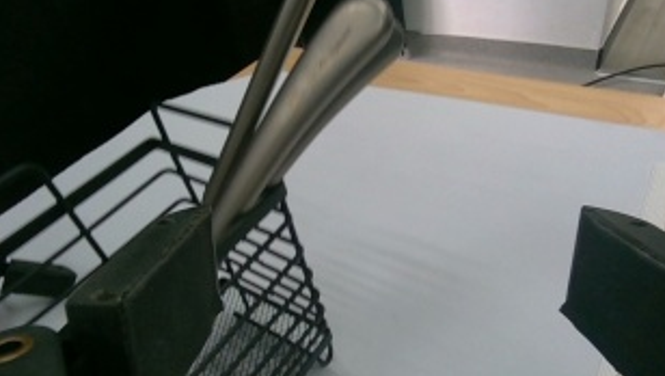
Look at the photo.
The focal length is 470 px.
<question>Compare the spot at (344, 186) with the spot at (493, 275): which one is closer to the camera?</question>
<answer>That would be the spot at (493, 275).</answer>
<question>Compare the spot at (655, 372) with the spot at (387, 374): which one is closer to the camera?</question>
<answer>That would be the spot at (655, 372).</answer>
<question>Compare the spot at (493, 206) with the spot at (314, 126): which one is closer to the camera?</question>
<answer>That would be the spot at (314, 126).</answer>
<question>depth of the spot at (316, 186)</question>
<answer>About 0.377 metres from the camera.</answer>
